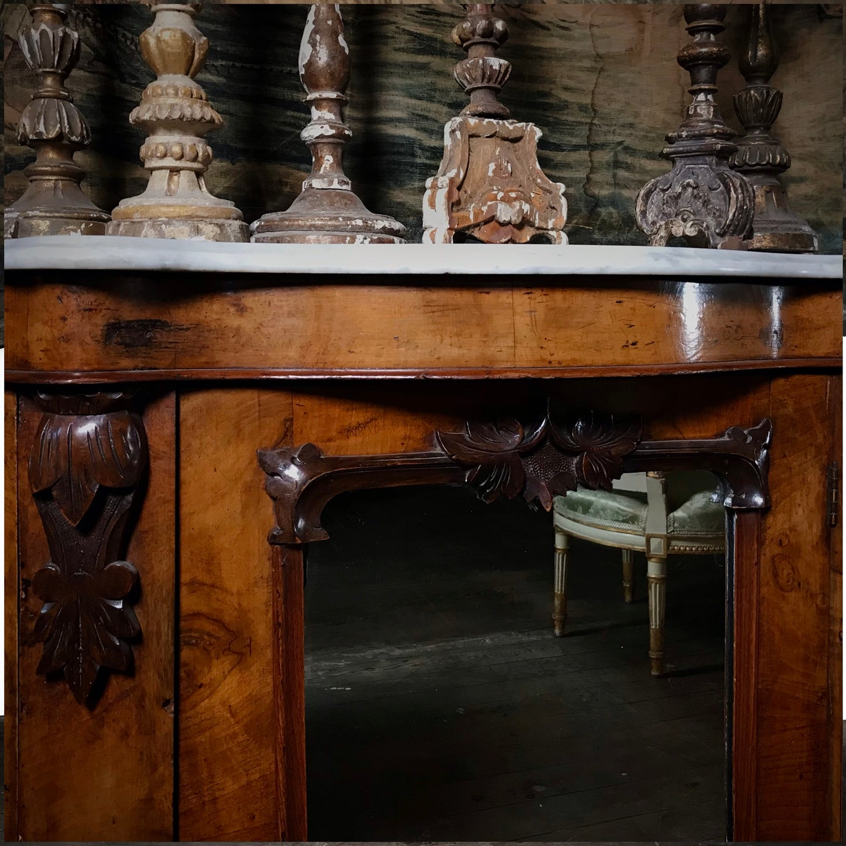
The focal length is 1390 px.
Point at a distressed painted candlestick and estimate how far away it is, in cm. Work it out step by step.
Position in the image: (326, 149)
Opposite edges: (323, 5), (328, 242)
Span in pixels = √((328 - 323)² + (242 - 5)²) = 237 px
Actual span ≈ 22.0 cm
Depth = focal length · actual span / span in pixels = 1390 · 22.0 / 237 = 129.0 cm
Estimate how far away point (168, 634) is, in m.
1.153
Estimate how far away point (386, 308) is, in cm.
113.9
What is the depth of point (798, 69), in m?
1.794
